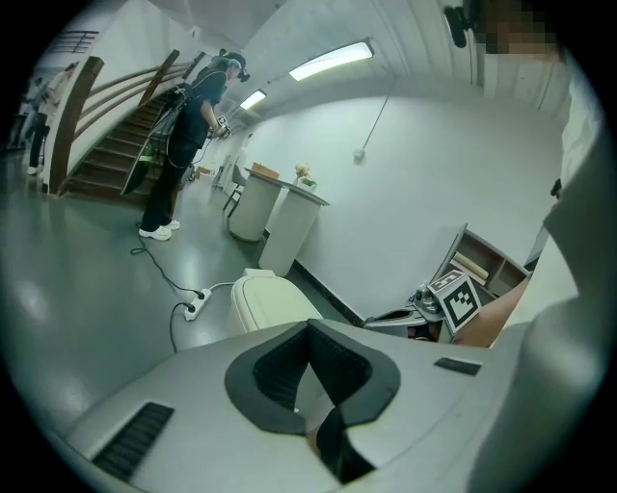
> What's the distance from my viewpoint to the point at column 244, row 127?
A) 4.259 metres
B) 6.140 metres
A) 4.259 metres
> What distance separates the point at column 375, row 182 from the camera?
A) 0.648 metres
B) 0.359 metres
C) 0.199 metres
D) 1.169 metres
D) 1.169 metres
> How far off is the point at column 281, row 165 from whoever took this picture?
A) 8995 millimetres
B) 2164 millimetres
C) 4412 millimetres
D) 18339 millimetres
B) 2164 millimetres
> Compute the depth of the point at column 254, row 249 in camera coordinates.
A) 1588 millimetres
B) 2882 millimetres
A) 1588 millimetres
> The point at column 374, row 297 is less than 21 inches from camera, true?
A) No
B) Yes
A) No
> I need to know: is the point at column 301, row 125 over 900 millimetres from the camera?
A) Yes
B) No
A) Yes
